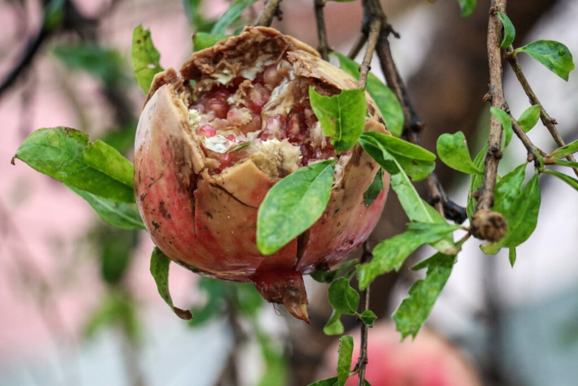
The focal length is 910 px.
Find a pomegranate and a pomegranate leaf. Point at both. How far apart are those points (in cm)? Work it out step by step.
Pomegranate: at (245, 159), depth ≈ 27.7 cm
Pomegranate leaf: at (79, 163), depth ≈ 30.5 cm
Gap across the image ≈ 5.7 cm
Depth gap = 30.5 - 27.7 = 2.8 cm
Distance = sqrt(gap across the image^2 + depth gap^2) = sqrt(5.7^2 + 2.8^2) = 6.4 cm
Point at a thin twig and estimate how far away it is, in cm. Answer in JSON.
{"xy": [369, 51], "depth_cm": 30.0}
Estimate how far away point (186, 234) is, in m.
0.284
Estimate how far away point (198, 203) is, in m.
0.277
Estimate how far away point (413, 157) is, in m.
0.264
